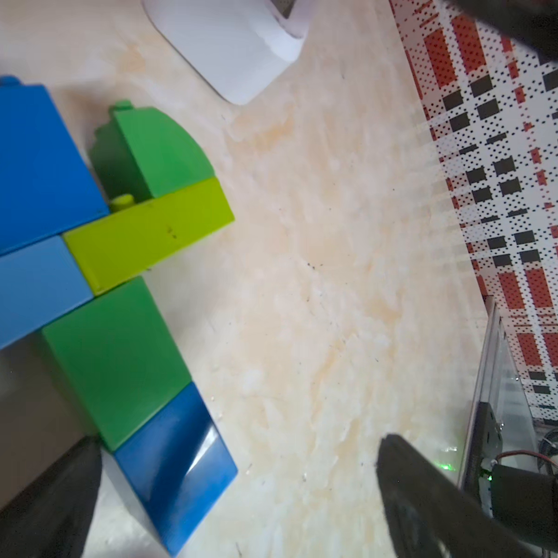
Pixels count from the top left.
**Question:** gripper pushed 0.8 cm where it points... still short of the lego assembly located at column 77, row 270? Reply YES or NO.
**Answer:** YES

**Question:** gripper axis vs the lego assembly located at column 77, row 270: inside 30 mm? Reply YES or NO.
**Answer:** NO

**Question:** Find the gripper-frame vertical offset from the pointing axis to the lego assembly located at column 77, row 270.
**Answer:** up: 4.9 cm

